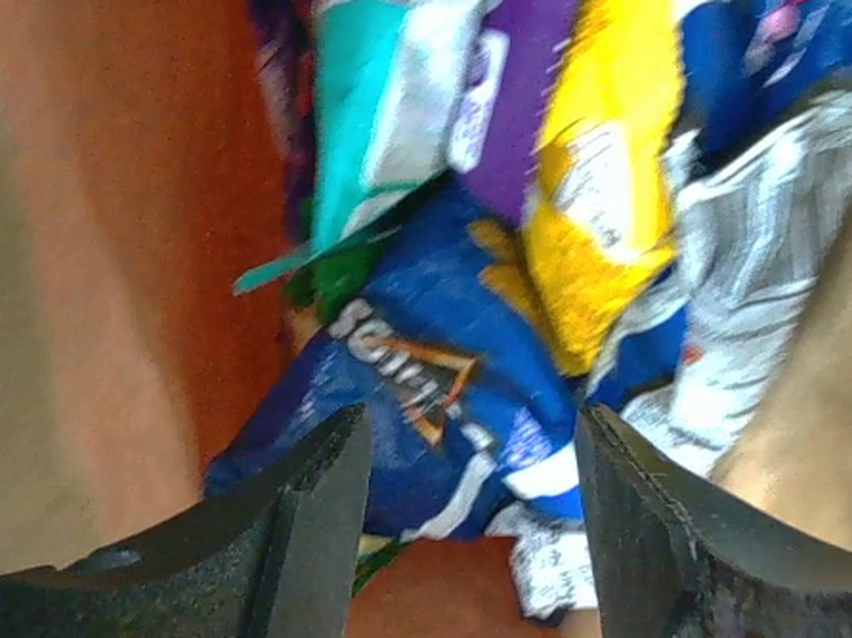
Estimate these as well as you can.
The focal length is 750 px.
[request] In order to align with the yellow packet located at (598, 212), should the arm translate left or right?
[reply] right
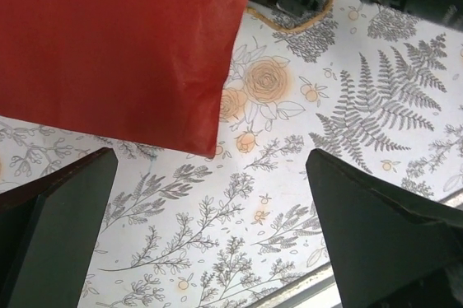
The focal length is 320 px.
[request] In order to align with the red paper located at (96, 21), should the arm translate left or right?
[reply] left
